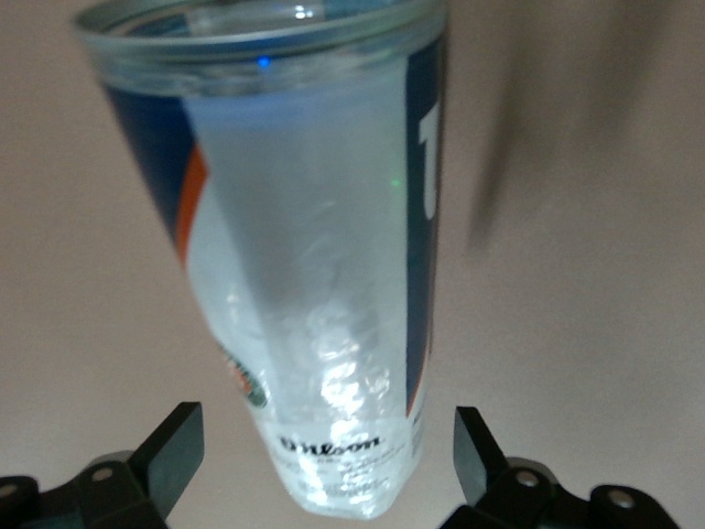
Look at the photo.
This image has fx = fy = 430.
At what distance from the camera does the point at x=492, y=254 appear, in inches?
7.0 in

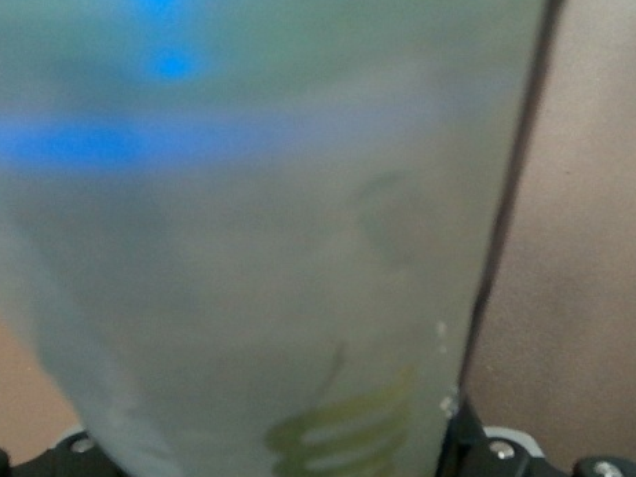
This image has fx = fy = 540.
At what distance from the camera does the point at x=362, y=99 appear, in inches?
4.9 in

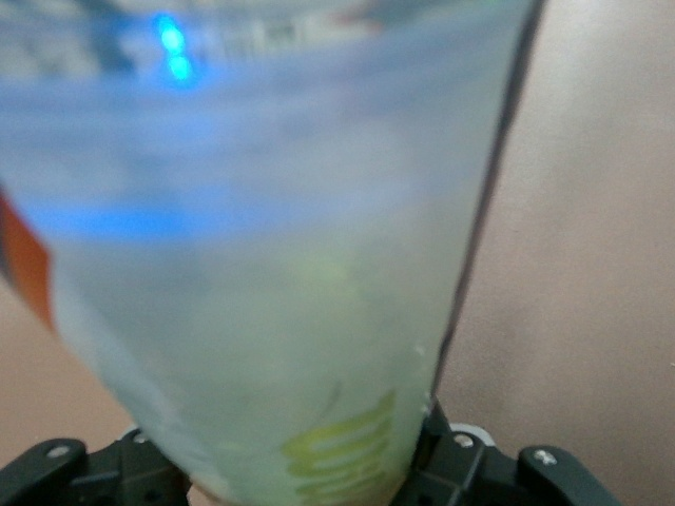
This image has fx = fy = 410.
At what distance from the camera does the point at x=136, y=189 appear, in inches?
5.4 in

